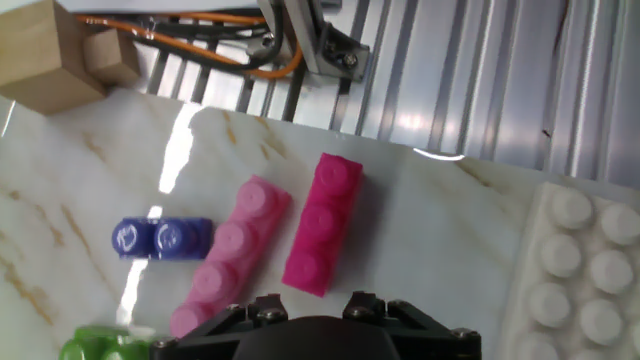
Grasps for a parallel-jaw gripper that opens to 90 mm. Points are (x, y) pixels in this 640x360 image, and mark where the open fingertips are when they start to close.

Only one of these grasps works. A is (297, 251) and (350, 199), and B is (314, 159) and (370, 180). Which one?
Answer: B

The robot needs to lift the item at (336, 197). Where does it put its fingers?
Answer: [[289, 215], [360, 235]]

